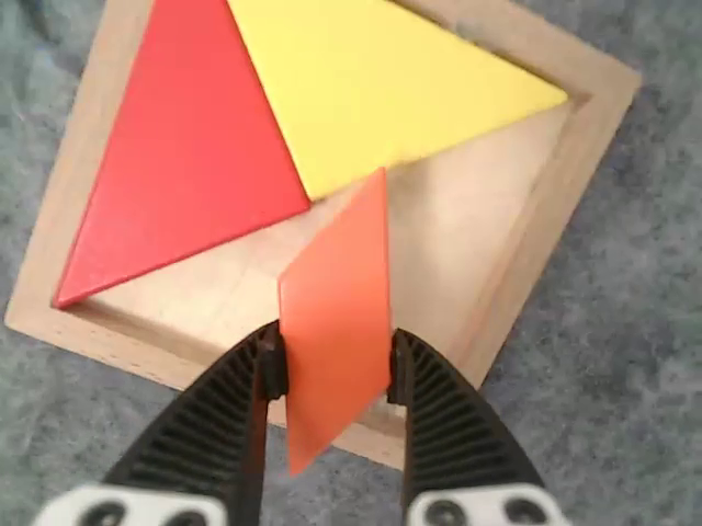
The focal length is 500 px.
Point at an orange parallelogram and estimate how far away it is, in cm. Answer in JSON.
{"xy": [335, 318], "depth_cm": 11.7}
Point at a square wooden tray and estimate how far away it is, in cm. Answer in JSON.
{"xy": [570, 164], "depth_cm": 12.7}
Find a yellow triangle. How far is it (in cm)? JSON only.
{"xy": [373, 77], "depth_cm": 12.0}
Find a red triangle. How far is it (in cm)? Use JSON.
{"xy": [181, 153], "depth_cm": 12.0}
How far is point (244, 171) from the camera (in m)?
0.121
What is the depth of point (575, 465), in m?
0.152
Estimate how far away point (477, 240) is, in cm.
13.6
